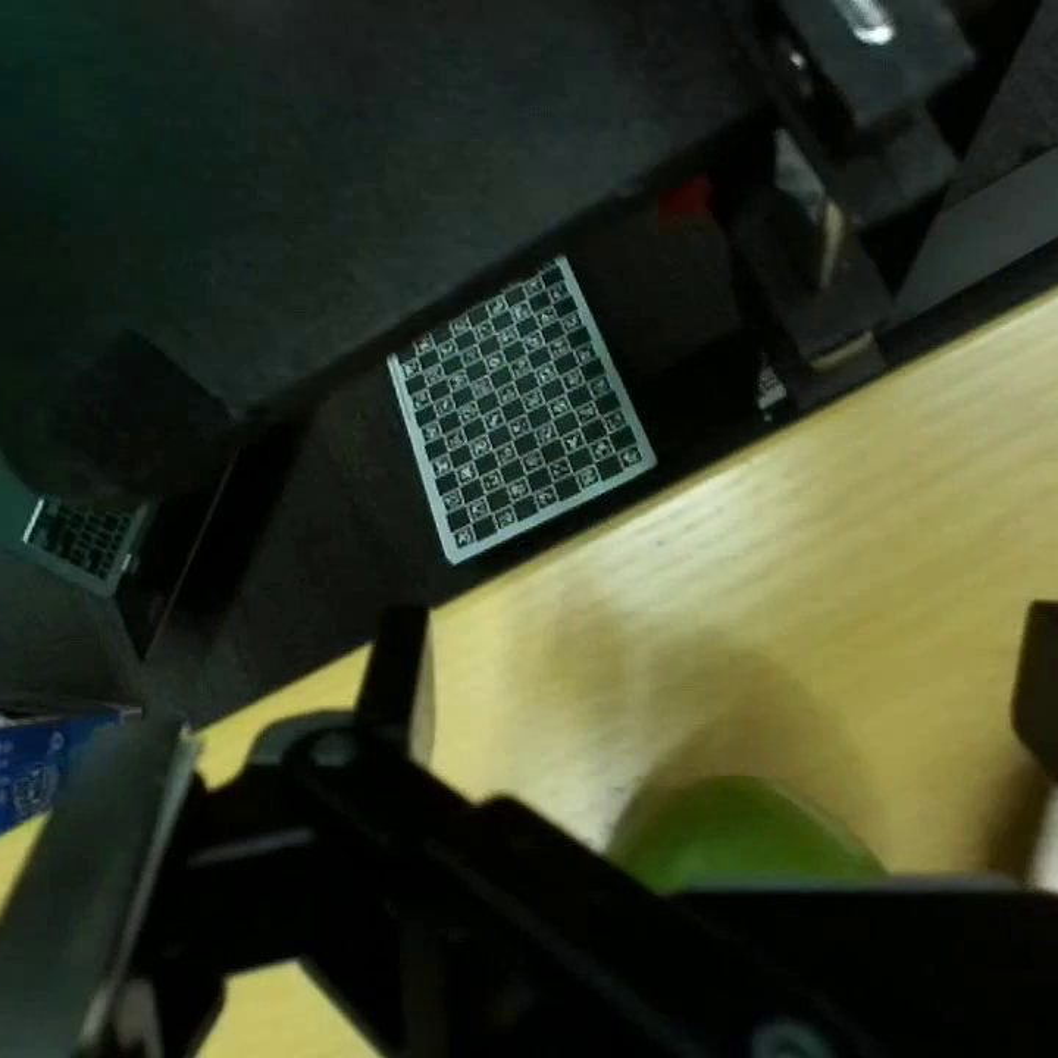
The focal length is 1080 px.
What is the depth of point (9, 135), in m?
0.212
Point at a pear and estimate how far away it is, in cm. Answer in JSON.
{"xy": [754, 839], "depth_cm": 23.1}
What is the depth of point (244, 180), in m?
0.202
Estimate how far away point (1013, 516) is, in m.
0.250
